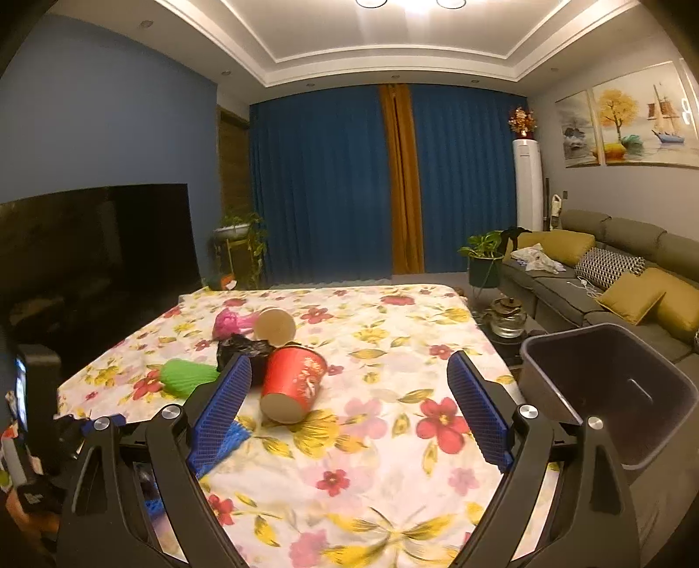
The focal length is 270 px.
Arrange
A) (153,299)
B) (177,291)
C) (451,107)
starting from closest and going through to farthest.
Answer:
(153,299) < (177,291) < (451,107)

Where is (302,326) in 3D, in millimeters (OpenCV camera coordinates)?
(-90, 79, 523)

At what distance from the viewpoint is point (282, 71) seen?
7.305 ft

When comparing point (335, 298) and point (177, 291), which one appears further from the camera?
point (177, 291)

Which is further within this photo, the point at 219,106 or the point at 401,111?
the point at 401,111

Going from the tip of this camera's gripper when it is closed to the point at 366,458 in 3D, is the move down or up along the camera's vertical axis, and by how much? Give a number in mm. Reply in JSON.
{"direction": "down", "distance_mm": 129}

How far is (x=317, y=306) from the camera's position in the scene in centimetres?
61.4

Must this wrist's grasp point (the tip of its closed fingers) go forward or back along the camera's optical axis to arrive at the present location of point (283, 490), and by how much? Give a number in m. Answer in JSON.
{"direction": "forward", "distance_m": 0.057}

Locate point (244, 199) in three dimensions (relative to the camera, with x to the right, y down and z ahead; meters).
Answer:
(-1.229, -1.029, 2.944)

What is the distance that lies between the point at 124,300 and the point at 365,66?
9.797 ft

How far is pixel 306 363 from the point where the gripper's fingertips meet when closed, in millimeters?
189

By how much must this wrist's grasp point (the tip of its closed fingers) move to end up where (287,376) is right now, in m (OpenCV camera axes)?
(-0.067, 0.062, 0.148)

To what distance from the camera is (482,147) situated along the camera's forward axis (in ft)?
8.675

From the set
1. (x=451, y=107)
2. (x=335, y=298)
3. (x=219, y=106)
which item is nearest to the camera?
(x=335, y=298)

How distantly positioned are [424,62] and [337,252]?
8.206 ft

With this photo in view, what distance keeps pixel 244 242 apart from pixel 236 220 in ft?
0.655

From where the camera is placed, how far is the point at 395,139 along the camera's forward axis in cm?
276.9

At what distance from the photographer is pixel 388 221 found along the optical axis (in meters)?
3.046

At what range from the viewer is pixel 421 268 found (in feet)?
10.289

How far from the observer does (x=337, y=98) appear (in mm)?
2676

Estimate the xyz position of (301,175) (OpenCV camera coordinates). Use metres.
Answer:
(-0.548, -1.304, 2.980)

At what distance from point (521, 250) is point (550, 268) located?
38.4 cm

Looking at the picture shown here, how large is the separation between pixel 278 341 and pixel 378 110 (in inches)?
123.99

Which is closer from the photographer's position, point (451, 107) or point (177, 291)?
point (177, 291)

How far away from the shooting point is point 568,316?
1.249 meters

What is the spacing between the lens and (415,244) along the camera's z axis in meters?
3.070

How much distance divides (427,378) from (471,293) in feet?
3.614
